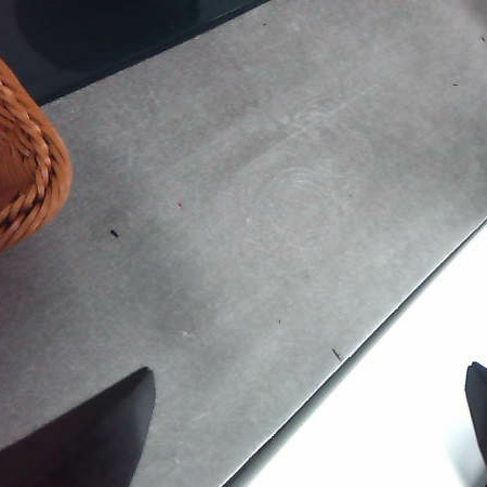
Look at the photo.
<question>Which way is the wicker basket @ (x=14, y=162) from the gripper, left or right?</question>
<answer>left</answer>
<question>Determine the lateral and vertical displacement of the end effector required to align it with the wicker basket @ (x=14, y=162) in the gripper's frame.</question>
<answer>5.5 in left, then 1.3 in up</answer>
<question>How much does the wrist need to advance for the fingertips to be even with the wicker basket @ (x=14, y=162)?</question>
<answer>5.0 in</answer>
